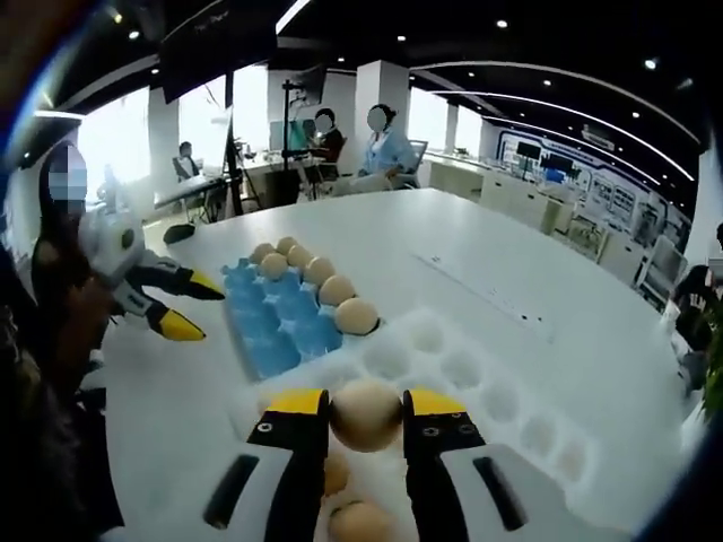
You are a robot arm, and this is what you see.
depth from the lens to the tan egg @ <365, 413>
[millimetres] Roughly 98 mm from the viewpoint.
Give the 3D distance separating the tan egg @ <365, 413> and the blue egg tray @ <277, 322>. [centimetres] The distance is about 18.0 cm.
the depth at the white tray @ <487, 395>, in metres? The camera is 0.177 m from the white tray @ <487, 395>.
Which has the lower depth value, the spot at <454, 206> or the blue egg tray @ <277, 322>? Going with the blue egg tray @ <277, 322>.
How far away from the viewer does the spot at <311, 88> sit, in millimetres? Its depth is about 1297 mm.
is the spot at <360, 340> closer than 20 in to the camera Yep.
